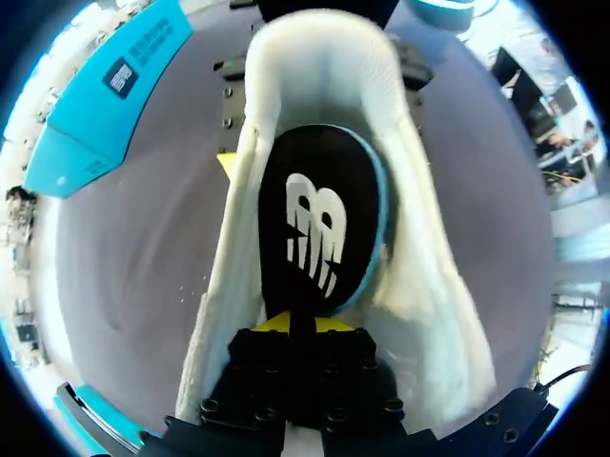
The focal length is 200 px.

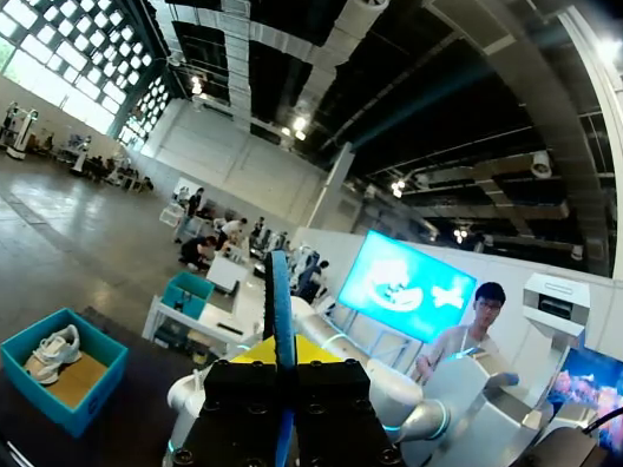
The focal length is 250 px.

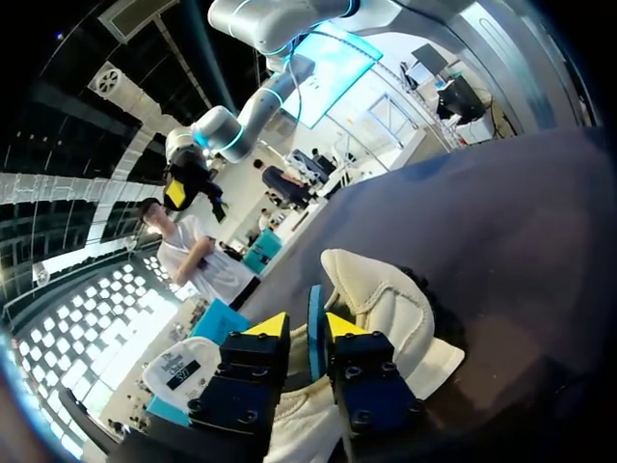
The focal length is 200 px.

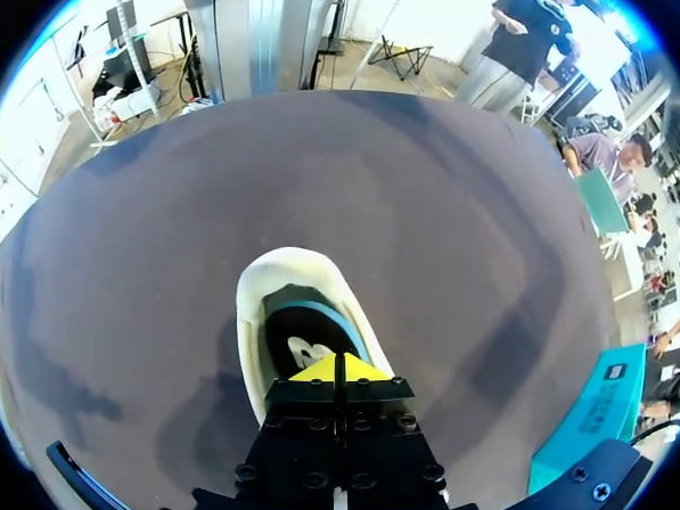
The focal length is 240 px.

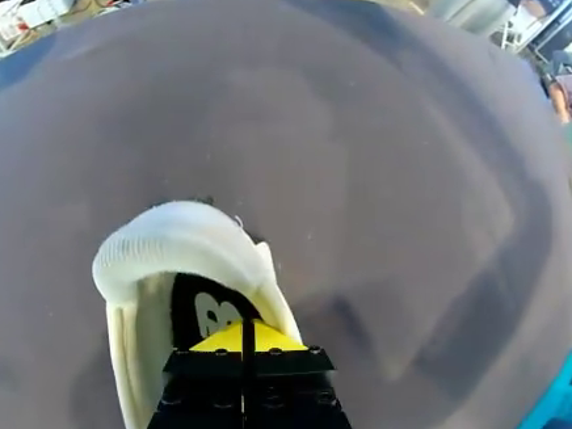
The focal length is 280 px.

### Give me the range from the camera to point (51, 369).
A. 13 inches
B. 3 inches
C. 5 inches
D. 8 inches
C

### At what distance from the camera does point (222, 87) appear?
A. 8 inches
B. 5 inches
A

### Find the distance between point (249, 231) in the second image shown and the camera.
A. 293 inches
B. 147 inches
A

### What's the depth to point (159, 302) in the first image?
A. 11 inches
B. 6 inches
B

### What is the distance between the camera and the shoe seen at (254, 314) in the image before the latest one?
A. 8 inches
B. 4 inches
B

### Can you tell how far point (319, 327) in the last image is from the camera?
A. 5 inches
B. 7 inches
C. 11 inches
B

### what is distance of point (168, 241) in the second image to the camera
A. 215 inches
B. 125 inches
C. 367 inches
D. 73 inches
A

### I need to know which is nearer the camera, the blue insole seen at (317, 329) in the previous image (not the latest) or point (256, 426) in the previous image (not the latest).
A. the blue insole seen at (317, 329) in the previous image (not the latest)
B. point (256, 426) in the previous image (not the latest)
A

